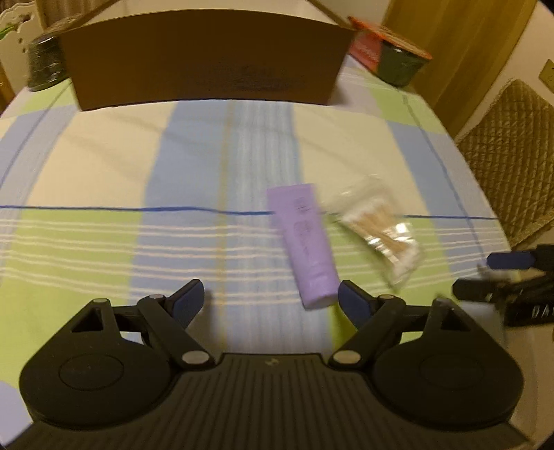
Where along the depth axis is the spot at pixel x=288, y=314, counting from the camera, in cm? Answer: 17.0
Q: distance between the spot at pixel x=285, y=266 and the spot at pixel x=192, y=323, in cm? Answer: 7.8
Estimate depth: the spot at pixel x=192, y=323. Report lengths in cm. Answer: 15.5
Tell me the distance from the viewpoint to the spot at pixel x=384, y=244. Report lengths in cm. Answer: 19.0
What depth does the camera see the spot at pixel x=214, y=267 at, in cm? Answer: 17.9
